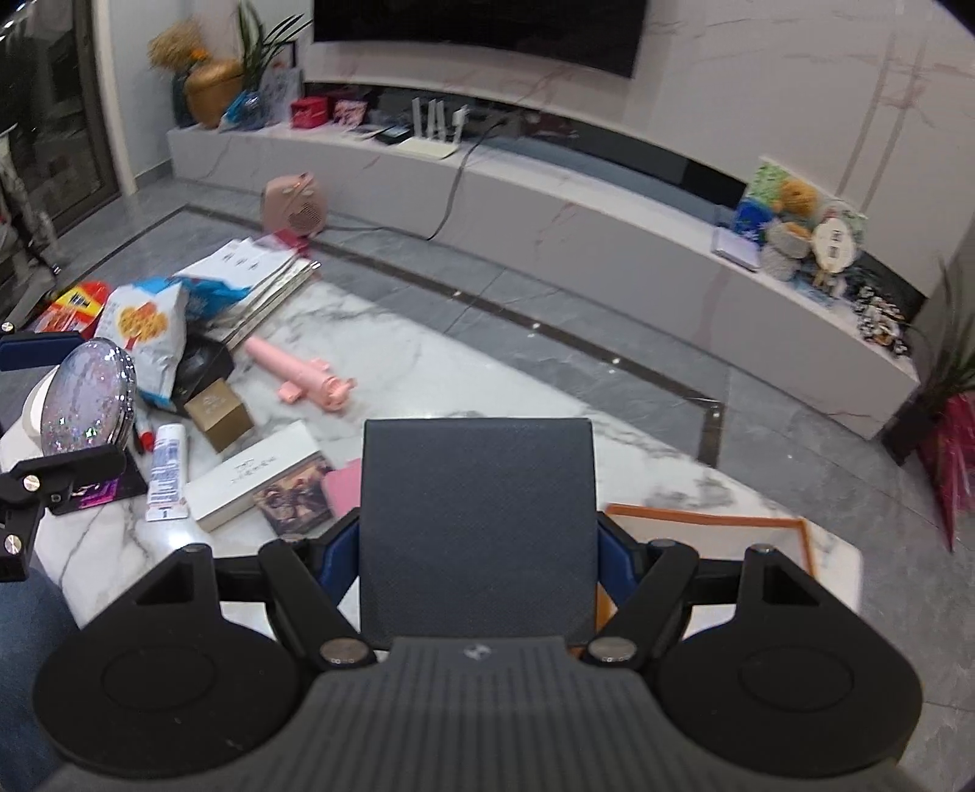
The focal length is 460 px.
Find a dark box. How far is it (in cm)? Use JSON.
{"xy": [477, 523], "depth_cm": 11.3}
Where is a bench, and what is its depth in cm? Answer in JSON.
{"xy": [426, 365], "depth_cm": 60.4}
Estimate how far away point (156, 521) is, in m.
0.415
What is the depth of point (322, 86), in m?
1.513
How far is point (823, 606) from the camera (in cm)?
5.8
